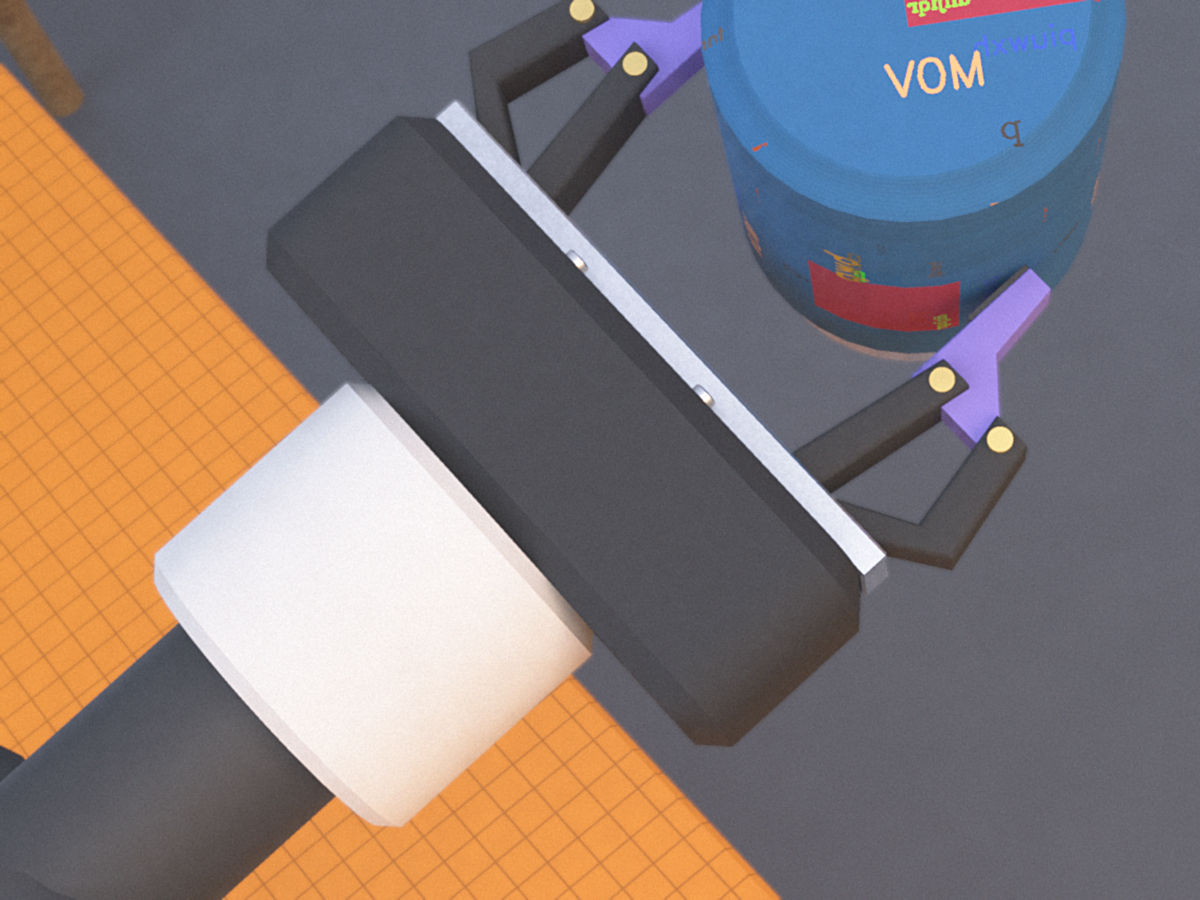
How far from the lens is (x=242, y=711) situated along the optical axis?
1.586 ft

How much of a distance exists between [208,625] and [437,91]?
55.14 inches

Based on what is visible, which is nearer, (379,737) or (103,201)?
(379,737)

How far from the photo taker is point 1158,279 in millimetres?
1598

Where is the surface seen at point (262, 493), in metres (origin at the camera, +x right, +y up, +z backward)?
(-0.060, -0.008, -0.487)

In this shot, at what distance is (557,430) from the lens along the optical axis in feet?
1.580

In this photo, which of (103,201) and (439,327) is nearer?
(439,327)

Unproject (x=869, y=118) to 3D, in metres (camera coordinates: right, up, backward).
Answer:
(0.044, 0.055, -0.453)

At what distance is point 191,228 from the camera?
184.0cm

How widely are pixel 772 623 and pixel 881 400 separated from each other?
50mm

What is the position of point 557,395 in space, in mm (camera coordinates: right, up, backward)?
(-7, 10, -483)

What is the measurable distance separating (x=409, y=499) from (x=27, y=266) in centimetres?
43.4

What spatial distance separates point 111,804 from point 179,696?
0.022m

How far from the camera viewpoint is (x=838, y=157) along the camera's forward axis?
453 mm

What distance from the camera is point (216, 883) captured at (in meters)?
0.493

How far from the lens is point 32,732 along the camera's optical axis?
771mm

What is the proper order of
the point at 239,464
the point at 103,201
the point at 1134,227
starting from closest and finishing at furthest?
the point at 239,464 < the point at 103,201 < the point at 1134,227

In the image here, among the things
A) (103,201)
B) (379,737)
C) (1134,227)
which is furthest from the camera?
(1134,227)

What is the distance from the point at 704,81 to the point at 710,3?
1.332 m

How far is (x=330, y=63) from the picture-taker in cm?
189.4

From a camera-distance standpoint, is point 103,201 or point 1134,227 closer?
point 103,201

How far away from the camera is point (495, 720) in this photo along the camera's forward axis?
1.613 feet

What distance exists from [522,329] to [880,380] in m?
1.139
